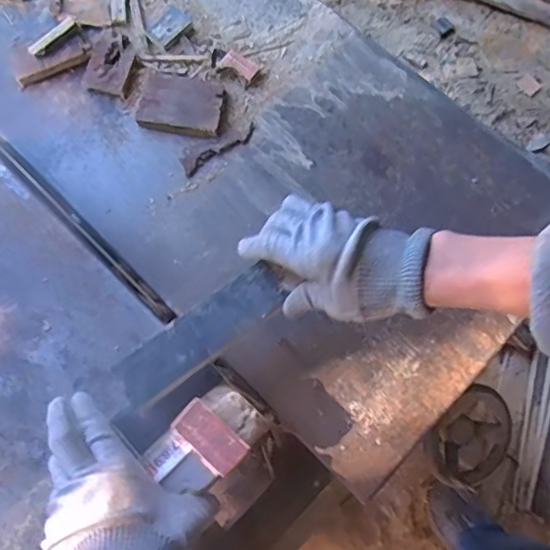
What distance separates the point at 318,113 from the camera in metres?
0.640

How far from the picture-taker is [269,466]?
961 mm

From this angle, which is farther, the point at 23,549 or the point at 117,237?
the point at 117,237

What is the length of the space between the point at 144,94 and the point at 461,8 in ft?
4.208

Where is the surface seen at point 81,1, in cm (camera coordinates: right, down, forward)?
(-22.8, -32.3, 66.9)

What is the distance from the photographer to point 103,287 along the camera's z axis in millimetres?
577

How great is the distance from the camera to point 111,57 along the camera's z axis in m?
0.643

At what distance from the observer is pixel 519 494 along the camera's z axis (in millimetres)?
1153

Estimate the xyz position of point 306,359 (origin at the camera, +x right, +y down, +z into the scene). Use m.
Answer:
(0.031, 0.084, 0.560)

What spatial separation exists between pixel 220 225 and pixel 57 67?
26.4 centimetres

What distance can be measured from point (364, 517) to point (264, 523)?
1.424ft

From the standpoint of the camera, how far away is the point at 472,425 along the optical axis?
2.270ft

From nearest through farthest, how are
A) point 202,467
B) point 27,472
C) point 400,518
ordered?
1. point 202,467
2. point 27,472
3. point 400,518

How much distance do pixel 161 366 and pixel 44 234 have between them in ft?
0.685

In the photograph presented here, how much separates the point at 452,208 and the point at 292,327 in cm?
21.2

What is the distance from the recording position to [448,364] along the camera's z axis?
1.831ft

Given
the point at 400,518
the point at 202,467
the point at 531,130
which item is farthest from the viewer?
the point at 531,130

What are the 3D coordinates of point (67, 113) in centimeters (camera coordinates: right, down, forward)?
(-23.1, -18.0, 63.3)

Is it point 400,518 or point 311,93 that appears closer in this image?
point 311,93

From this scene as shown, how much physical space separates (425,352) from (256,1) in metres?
0.454

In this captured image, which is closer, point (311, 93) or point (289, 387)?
point (289, 387)

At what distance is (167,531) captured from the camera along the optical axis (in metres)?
0.422

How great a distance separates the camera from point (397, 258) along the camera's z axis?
43.2 cm
